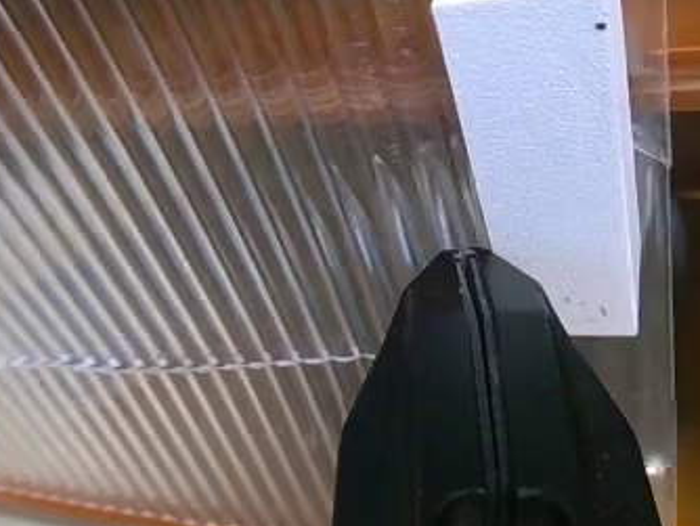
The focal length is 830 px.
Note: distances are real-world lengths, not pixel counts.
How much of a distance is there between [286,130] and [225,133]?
14mm

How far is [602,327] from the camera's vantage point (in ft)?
0.362

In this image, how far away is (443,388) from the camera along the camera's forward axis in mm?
82

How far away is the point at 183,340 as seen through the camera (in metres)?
0.200

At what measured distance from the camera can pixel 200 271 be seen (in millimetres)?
175

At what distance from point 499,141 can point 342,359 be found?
0.309ft

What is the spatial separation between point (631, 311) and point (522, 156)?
0.093 feet

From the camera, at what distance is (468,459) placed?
0.243ft

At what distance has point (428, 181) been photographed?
12.4 centimetres

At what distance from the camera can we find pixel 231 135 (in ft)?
0.466

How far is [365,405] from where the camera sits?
0.266 ft

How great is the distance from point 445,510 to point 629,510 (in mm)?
16

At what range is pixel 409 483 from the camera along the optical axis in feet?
0.237

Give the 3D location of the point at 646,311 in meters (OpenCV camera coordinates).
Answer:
(0.047, 0.008, 0.128)

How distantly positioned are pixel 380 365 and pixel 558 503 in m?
0.024

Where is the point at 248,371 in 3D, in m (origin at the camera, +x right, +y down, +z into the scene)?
(-0.024, 0.026, 0.198)

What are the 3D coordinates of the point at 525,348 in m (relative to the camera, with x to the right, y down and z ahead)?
(0.019, 0.009, 0.087)
